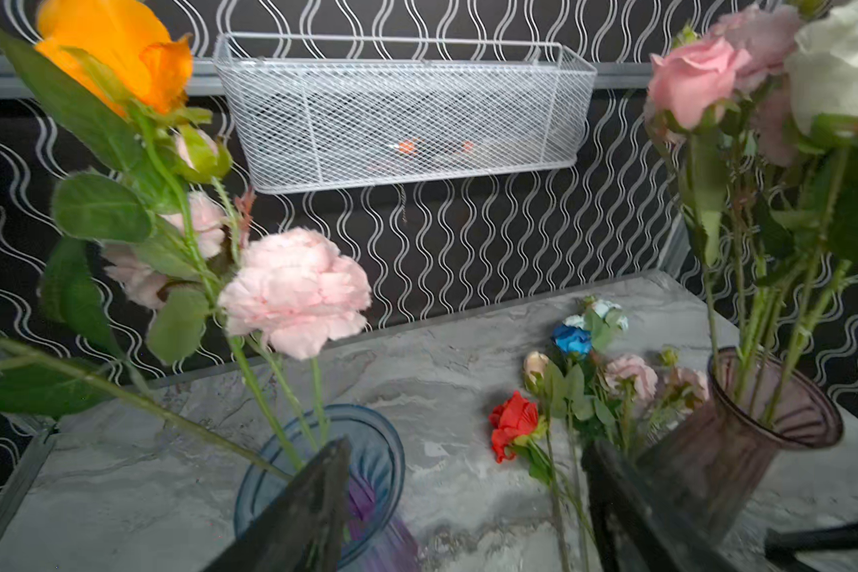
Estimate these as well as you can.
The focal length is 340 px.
Q: If a person described the red rose at (512, 418) as being to the left of the purple vase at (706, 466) here, did they get it right?
A: yes
Q: Would moving the gripper rightward in the image take it from the pink flower at (299, 291) toward the purple vase?
A: yes
Q: If every pixel's y is replaced by the image height minus y, which side of the pink flower at (299, 291) does the red rose at (512, 418) land on, right or left?
A: right
